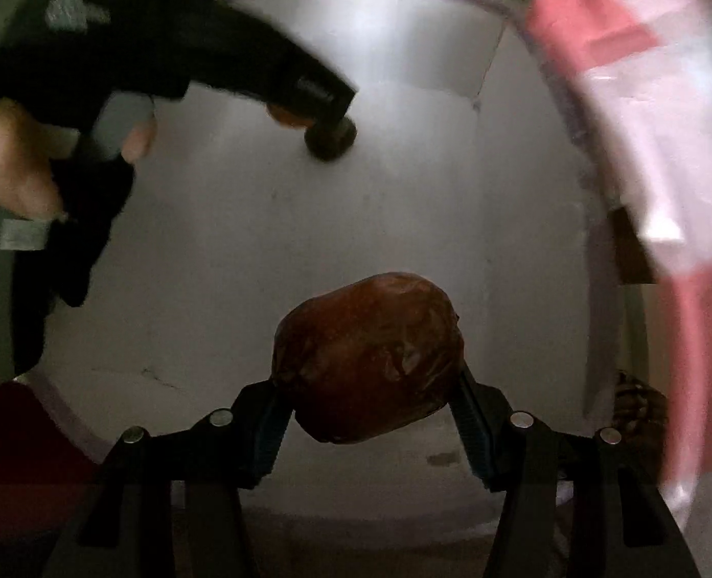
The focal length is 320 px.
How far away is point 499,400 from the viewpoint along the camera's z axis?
0.267 feet

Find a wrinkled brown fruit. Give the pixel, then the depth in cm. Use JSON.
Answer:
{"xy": [369, 356], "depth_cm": 7.7}

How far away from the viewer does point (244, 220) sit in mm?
214

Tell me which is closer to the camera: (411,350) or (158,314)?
(411,350)

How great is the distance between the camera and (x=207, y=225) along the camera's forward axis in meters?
0.21

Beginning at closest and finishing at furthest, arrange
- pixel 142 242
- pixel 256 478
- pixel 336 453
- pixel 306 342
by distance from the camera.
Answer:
pixel 256 478
pixel 306 342
pixel 336 453
pixel 142 242

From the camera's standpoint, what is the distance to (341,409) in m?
0.08

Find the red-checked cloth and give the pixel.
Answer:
(676,145)

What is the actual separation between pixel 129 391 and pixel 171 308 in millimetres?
73

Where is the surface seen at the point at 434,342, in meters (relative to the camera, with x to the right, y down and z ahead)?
(0.020, 0.014, 0.080)

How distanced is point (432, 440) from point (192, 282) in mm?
189

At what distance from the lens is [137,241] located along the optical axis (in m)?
0.19

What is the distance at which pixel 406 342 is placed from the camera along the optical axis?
78 mm

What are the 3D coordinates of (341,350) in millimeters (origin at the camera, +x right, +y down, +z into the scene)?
(-4, 16, 79)

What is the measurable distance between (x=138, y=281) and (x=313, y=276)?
0.13m

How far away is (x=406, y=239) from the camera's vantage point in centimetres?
21.2

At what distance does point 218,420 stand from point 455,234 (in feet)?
0.62

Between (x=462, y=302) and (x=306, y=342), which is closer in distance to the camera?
(x=306, y=342)

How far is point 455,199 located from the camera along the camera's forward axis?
0.718 feet
